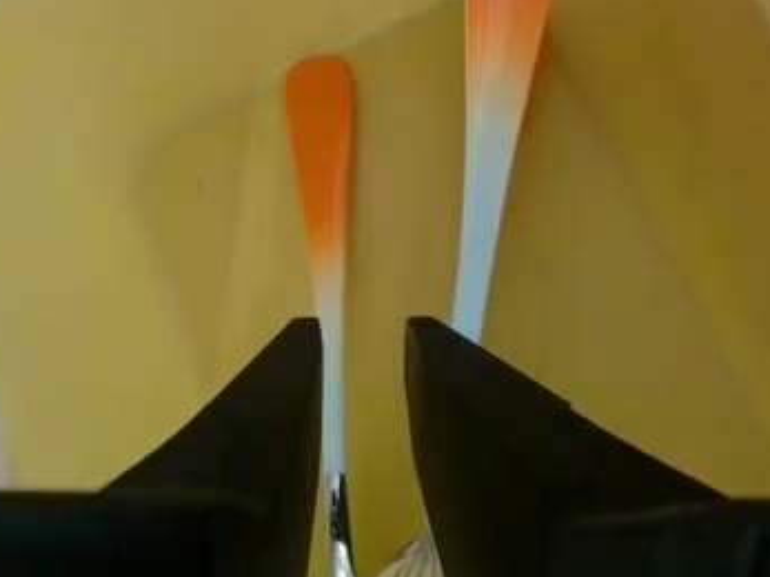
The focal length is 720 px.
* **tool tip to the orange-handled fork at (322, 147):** 73 millimeters.
